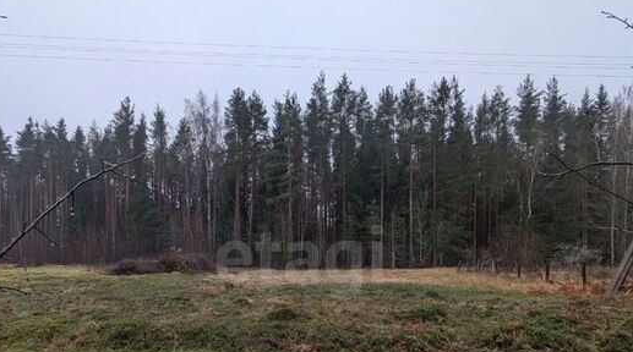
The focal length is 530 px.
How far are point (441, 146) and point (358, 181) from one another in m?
6.23

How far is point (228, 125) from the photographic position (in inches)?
1512

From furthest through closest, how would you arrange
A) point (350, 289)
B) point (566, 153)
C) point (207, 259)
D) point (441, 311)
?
point (566, 153)
point (207, 259)
point (350, 289)
point (441, 311)

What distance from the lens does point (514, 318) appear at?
7744 mm

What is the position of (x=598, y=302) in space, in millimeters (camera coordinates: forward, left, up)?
(10152, -5370, -2420)

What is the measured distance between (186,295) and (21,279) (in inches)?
366

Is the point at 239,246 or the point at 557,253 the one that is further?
the point at 239,246

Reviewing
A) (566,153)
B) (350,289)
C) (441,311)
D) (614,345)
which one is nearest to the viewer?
(614,345)

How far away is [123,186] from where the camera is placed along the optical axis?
1552 inches

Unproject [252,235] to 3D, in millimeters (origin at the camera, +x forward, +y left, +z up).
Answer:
(35884, 4373, -4076)

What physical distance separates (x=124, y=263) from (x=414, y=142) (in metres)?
21.6

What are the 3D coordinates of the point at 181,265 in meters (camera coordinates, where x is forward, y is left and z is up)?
(22.80, 5.90, -3.94)

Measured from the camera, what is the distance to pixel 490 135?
3749 cm

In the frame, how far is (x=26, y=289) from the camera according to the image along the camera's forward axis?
12732mm

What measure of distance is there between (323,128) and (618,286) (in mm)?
26796

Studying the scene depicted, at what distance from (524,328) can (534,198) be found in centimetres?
2844

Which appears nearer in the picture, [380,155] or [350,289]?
[350,289]

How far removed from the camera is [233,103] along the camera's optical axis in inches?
1513

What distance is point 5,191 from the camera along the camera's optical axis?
44.5 meters

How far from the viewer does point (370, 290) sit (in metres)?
11.7

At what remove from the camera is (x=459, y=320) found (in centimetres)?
765

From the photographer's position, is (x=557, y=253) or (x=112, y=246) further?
(x=112, y=246)

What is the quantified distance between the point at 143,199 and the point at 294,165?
11845 mm
